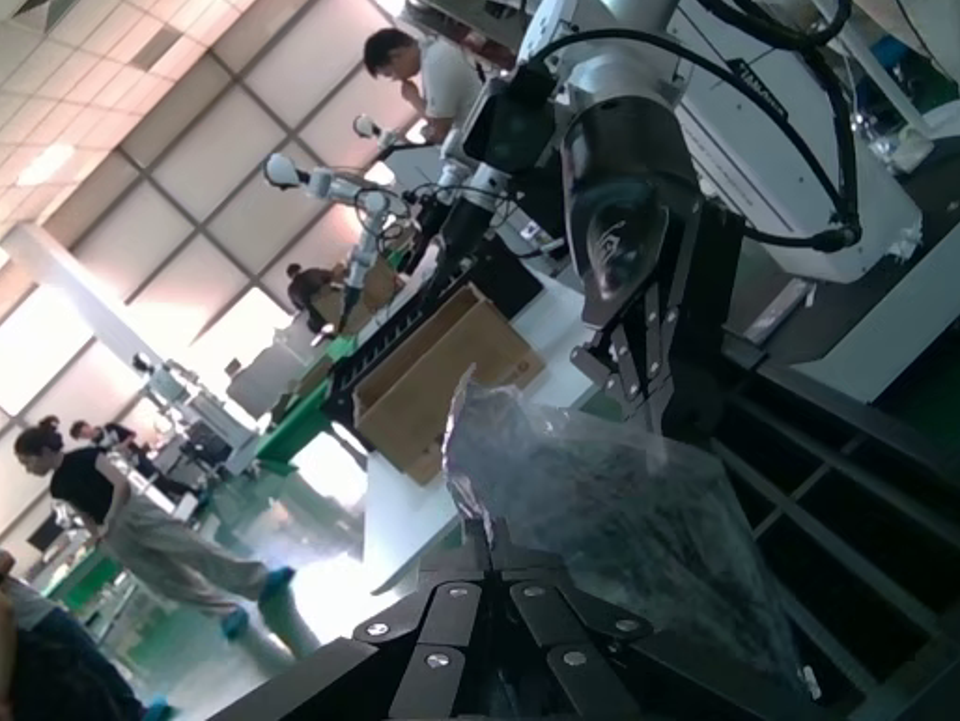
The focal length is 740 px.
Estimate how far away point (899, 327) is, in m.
1.439
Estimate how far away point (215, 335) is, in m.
6.916
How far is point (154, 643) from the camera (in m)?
4.612
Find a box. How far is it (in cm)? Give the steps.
Position in the image: (402, 402)
Endpoints: (377, 448), (507, 321)
Size in the image = sqrt((507 - 377)^2 + (448 - 321)^2) = 182 px
Actual size: about 30.2 cm
Depth = focal length * actual size / size in the image = 740 * 30.2 / 182 = 122.8 cm
